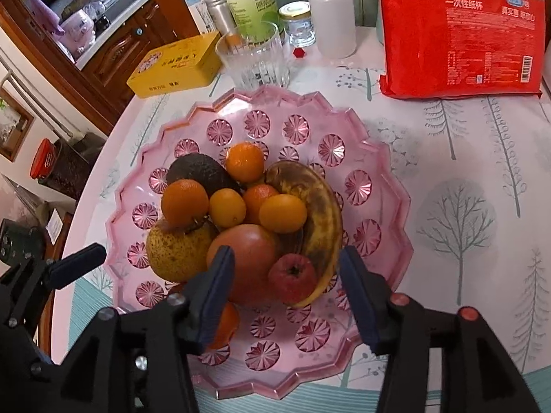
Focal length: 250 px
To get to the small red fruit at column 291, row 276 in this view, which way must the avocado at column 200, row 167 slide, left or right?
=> right
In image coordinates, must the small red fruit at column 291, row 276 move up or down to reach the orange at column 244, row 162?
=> up
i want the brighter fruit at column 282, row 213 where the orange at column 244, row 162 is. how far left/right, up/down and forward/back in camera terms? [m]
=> 0.036 metres left, then 0.043 metres up, then 0.043 metres forward
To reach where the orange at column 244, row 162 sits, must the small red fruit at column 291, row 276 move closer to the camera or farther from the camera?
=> farther
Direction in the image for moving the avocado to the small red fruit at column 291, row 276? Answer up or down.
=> down
